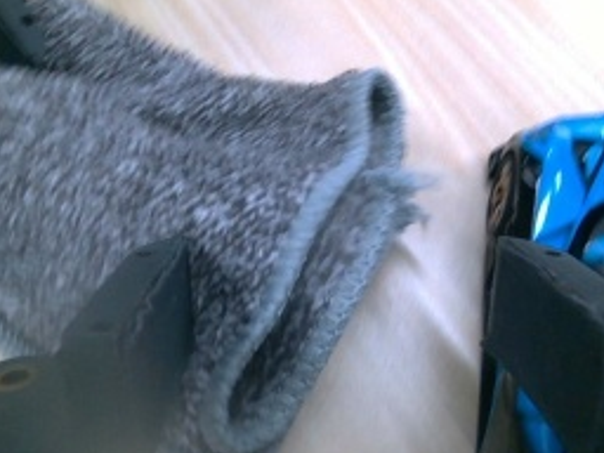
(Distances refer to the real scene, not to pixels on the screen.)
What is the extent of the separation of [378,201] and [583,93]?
0.104 metres

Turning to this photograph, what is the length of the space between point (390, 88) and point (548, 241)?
5.1 cm

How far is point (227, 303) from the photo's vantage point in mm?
96

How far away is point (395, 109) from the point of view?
12.7 cm

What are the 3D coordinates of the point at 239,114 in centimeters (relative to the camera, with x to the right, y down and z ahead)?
(-1.6, -2.9, 13.4)

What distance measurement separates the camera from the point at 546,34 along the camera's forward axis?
0.586ft

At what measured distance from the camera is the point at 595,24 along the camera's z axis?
0.180 m

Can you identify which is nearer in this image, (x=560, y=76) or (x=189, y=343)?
(x=189, y=343)

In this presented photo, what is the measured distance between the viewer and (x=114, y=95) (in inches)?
5.45

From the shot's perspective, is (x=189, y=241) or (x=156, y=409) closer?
(x=156, y=409)

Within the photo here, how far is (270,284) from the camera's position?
10.5 centimetres

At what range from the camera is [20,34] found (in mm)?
136

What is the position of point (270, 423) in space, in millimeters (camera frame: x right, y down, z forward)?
(-6, 39, 100)

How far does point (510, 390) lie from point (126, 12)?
0.181 metres

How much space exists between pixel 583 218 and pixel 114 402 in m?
0.106

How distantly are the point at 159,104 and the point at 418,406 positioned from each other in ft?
0.334

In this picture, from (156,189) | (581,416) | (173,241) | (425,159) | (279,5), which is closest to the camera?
(581,416)

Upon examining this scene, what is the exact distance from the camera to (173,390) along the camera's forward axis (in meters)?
0.083

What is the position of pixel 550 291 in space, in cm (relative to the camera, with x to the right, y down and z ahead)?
(3.7, 1.0, 7.6)

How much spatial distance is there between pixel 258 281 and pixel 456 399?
0.057 meters

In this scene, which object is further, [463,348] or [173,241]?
[463,348]

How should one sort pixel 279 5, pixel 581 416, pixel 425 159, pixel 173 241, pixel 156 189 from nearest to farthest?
pixel 581 416 → pixel 173 241 → pixel 156 189 → pixel 425 159 → pixel 279 5

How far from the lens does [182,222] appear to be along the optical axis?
103 mm
